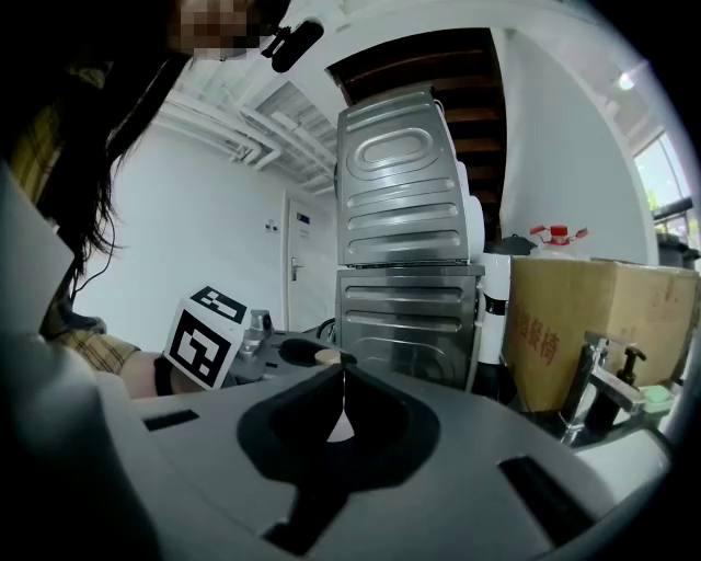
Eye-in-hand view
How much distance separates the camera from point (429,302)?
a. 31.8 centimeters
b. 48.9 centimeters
b. 48.9 centimeters

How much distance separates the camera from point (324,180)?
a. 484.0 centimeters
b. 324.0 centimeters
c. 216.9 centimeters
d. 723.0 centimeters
c. 216.9 centimeters

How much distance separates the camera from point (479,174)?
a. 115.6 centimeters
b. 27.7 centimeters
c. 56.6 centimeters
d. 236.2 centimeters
a. 115.6 centimeters

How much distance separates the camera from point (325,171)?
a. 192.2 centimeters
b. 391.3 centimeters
a. 192.2 centimeters

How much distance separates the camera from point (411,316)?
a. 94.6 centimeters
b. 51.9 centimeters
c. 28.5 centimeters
b. 51.9 centimeters

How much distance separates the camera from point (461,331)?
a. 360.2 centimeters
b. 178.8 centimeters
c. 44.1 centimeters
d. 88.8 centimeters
c. 44.1 centimeters

